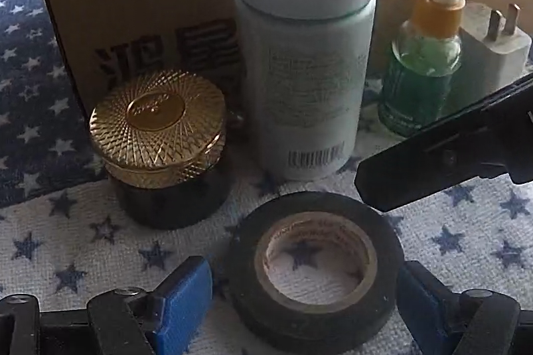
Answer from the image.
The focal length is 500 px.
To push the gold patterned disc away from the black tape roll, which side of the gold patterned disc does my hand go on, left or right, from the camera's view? Right
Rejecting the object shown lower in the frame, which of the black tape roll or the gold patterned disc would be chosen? The gold patterned disc
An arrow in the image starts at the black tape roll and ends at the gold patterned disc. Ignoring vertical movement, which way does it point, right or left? Left
